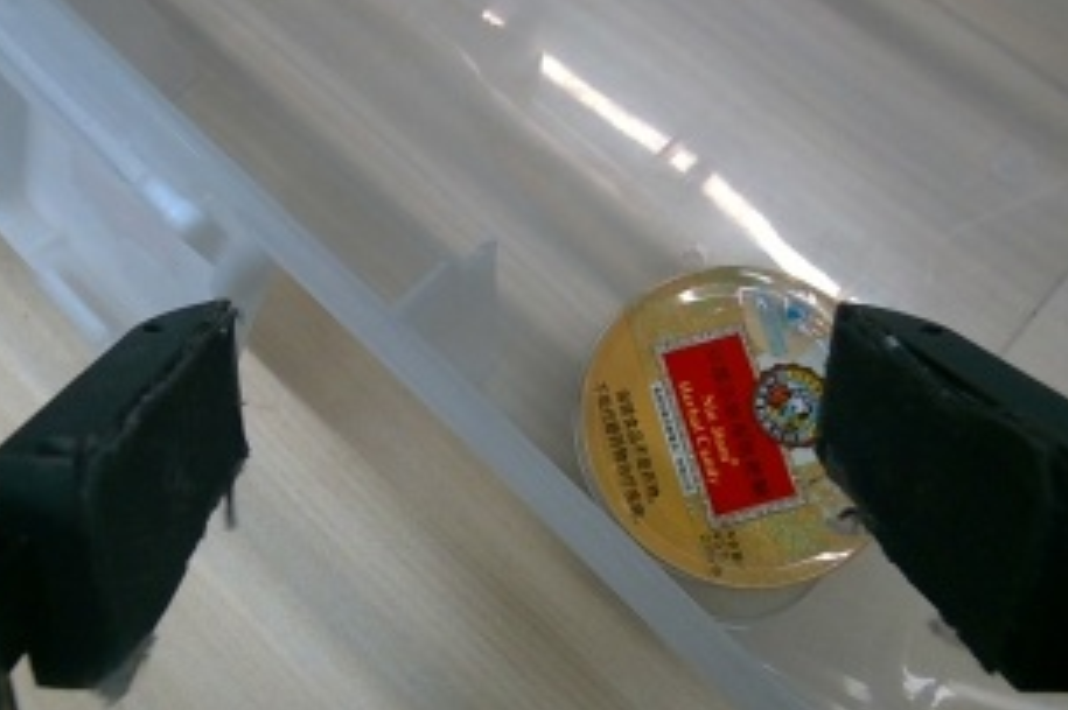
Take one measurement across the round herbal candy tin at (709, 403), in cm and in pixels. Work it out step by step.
Physical span ≈ 6.7 cm
Endpoints: (690, 273), (736, 585)
Span in pixels = √((736 − 690)² + (585 − 273)²) = 315 px
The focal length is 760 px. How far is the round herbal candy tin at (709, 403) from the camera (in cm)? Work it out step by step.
Depth = focal length × physical span ÷ span in pixels = 760 × 6.7 ÷ 315 = 16.2 cm
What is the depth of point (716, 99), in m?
0.213
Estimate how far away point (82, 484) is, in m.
0.063
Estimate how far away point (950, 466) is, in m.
0.075
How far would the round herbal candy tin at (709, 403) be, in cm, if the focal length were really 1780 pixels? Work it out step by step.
Depth = focal length × physical span ÷ span in pixels = 1780 × 6.7 ÷ 315 = 37.9 cm
